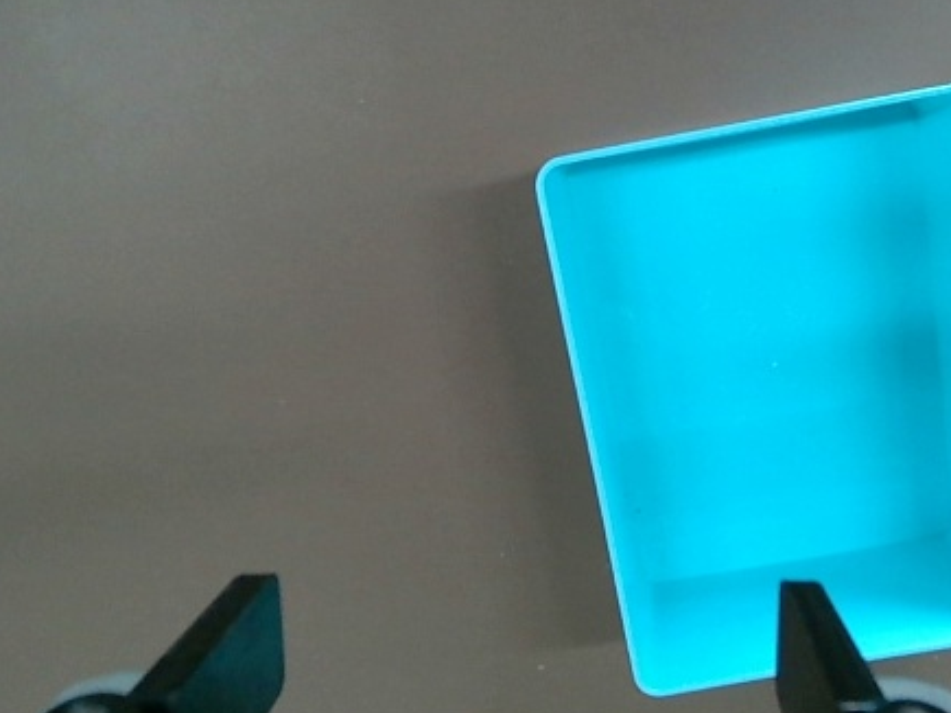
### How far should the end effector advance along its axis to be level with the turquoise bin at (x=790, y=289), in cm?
38.1 cm.

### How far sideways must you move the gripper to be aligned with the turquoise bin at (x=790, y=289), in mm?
My estimate is 140 mm right.

